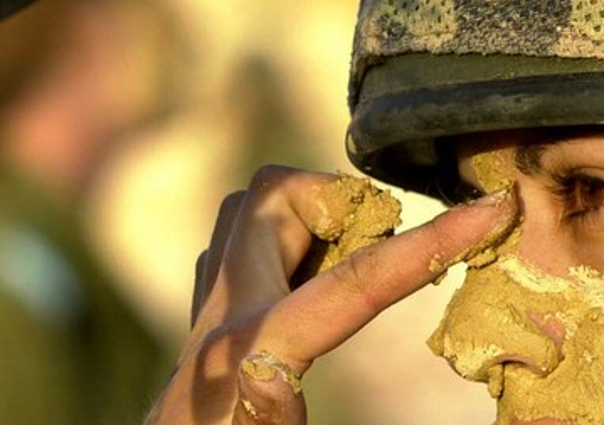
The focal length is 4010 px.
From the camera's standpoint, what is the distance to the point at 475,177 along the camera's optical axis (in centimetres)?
709

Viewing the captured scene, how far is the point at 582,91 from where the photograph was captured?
6.28m

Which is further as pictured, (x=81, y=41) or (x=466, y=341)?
(x=81, y=41)

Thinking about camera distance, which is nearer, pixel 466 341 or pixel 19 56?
pixel 466 341

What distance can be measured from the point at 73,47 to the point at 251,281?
7.04 metres

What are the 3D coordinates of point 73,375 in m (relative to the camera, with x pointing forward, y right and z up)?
(13.42, -0.77, -0.55)

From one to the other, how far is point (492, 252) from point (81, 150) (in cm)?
773

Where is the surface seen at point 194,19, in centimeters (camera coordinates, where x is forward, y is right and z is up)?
(1698, -46, 82)

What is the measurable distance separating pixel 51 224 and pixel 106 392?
2.58 ft

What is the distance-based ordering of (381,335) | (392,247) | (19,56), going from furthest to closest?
(381,335), (19,56), (392,247)

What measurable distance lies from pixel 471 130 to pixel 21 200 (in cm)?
745

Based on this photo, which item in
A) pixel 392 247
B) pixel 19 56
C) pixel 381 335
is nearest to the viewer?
pixel 392 247

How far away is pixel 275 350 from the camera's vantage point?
6.32 m

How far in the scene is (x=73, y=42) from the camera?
14059 millimetres

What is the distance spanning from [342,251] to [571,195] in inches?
21.6

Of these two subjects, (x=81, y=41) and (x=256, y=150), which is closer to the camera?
(x=81, y=41)

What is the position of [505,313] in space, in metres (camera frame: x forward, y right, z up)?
(6.71, 0.34, -0.17)

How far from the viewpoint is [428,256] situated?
245 inches

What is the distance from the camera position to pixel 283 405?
605 cm

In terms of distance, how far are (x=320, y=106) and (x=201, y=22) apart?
33.3 inches

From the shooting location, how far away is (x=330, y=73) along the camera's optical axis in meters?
18.4

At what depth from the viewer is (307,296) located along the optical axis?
20.6 feet

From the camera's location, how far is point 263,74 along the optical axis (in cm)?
1798
